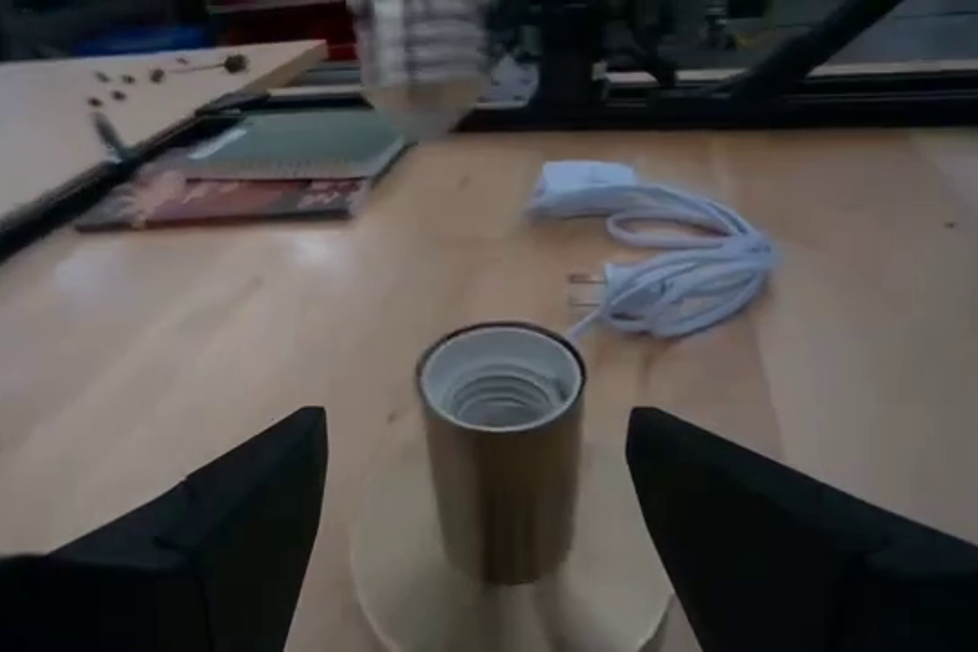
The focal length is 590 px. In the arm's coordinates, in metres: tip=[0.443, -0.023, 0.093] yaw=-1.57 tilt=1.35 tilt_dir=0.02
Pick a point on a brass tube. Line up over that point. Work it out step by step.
Brass tube: pixel (504, 444)
Where the gripper would land: below the image
Offset right in the image ≈ 0.007 m
Offset up in the image ≈ 0.020 m
Image right, in the arm's axes = (cos(yaw), sin(yaw)) = (cos(-1.57), sin(-1.57)) = (0.001, -1.000)
Image up, in the arm's axes = (-sin(yaw), cos(yaw)) = (1.000, 0.001)
Move = offset right × image right + offset up × image up = 0.007 × (0.001, -1.000) + 0.020 × (1.000, 0.001) = (0.020, -0.007) m
Goal = tip + move = (0.443, -0.023) + (0.020, -0.007) = (0.463, -0.030) m
Distance to move = √(0.020² + (-0.007)²) = 0.021 m
Already lined up (within 0.02 m)? 0.021 ≥ 0.02, so no
